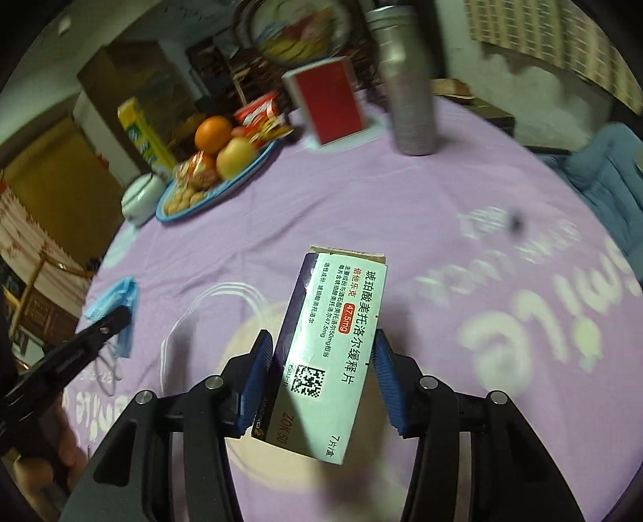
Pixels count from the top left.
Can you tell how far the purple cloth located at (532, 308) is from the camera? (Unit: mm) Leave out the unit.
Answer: 142
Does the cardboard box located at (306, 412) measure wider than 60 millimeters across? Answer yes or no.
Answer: no
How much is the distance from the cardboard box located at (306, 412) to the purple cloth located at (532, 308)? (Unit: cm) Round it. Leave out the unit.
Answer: 18
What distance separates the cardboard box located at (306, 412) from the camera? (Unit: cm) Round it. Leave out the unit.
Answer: 9
